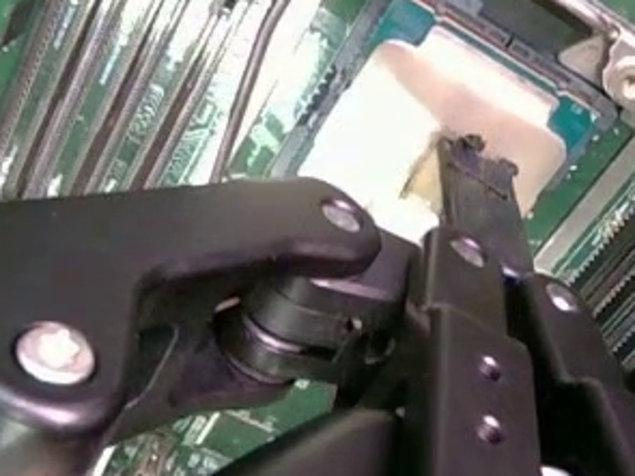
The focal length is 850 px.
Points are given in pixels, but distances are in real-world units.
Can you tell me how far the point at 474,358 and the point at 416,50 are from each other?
0.253 ft

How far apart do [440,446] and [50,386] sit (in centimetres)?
3.3

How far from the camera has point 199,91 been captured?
0.544 ft

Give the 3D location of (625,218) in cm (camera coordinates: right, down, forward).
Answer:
(6.5, -0.4, 17.4)

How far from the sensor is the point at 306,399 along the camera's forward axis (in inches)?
8.27

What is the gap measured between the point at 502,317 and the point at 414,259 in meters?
0.018

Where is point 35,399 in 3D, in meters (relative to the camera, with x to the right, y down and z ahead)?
(-0.021, 0.012, 0.067)

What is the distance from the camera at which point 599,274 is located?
0.587ft

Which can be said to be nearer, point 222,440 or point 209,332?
point 209,332

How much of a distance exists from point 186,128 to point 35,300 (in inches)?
3.85

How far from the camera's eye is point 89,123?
17.0cm

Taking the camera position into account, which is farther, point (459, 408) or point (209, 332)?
point (209, 332)

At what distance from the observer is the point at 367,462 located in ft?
0.260

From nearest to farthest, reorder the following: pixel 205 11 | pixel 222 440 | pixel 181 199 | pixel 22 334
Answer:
pixel 22 334 → pixel 181 199 → pixel 205 11 → pixel 222 440

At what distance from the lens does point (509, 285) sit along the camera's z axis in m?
0.125

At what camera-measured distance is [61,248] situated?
0.084 m

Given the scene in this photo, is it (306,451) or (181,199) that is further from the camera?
(181,199)

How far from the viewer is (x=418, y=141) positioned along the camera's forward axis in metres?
0.160

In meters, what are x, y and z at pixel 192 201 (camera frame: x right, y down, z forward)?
(-0.014, -0.004, 0.101)

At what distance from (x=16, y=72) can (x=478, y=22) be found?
0.086m

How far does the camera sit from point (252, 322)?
0.111 metres

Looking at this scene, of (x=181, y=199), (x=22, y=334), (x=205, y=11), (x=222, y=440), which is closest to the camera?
(x=22, y=334)

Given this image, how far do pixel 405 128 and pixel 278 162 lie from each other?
27 mm
